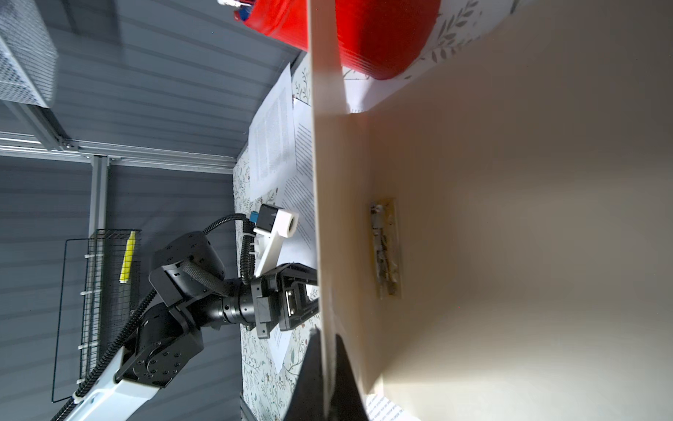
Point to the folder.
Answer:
[521, 222]

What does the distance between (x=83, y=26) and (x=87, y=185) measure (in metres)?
0.479

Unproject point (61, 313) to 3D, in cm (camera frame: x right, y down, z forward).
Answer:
(-69.4, 24.3, 59.4)

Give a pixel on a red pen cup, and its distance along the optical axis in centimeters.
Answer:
[368,31], 20.8 centimeters

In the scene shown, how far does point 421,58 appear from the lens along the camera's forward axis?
9.37 inches

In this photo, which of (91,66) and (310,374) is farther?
(91,66)

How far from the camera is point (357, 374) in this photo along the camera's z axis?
12.1 cm

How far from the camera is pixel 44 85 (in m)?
0.326

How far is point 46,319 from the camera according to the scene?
57.7cm

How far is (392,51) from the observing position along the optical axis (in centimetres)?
23.1

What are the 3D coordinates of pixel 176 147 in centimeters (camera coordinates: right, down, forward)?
(-52.1, -18.9, 77.8)

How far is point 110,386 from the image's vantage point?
0.272 meters

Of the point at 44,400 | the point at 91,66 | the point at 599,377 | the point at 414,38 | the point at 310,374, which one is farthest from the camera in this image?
the point at 44,400

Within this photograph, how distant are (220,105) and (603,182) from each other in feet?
2.234

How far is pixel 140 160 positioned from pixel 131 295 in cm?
39.6

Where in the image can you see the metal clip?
[386, 252]

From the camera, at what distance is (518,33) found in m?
0.175

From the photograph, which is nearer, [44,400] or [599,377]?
[599,377]

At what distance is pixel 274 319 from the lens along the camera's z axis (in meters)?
0.283

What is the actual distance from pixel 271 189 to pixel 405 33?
0.415m
